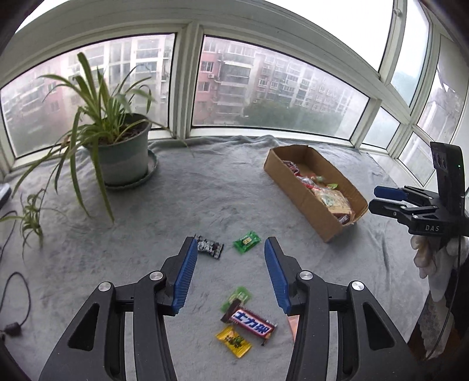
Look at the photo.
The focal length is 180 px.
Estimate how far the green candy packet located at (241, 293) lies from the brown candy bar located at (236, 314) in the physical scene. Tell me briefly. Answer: roughly 3.9 cm
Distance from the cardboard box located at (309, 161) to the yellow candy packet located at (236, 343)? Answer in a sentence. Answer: It comes to 50.7 cm.
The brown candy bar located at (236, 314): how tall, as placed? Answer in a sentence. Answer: It's 2.0 cm tall.
